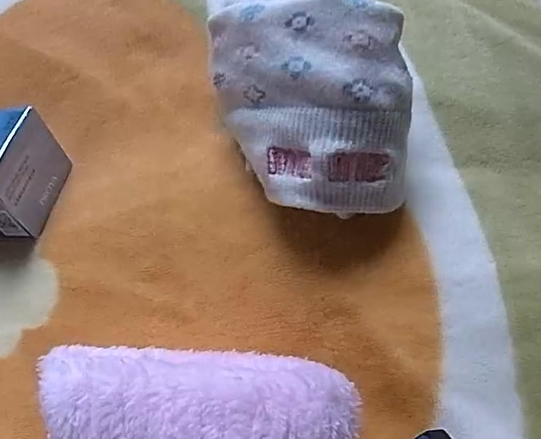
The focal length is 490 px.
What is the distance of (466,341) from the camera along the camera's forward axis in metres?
0.13

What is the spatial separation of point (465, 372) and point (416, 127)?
0.08 meters

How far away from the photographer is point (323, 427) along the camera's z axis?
11.2cm

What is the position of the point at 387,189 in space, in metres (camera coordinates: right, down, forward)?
(0.034, -0.009, 0.141)

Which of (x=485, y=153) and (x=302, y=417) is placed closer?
(x=302, y=417)

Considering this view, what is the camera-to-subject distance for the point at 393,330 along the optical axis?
0.451ft

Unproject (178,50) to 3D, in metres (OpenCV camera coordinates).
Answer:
(-0.037, -0.073, 0.200)

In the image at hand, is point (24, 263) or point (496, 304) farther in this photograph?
point (24, 263)

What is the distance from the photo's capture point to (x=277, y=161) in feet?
0.47

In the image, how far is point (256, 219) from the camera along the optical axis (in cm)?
16.1

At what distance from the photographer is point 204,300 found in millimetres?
156

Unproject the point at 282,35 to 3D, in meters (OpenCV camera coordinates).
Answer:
(0.005, -0.053, 0.136)

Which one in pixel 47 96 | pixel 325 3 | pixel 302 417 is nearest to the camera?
pixel 302 417

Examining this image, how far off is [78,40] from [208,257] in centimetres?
12.9

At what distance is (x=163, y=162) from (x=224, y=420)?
0.325 feet

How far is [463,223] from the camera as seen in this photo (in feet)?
0.47

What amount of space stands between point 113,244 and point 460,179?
0.392 feet

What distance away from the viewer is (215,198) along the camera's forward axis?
0.549 ft

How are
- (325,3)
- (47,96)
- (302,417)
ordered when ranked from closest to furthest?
(302,417), (325,3), (47,96)

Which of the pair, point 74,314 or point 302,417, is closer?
point 302,417

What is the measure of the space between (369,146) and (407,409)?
0.07m

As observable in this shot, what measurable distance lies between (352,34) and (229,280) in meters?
0.09

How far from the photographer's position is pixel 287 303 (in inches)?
5.88
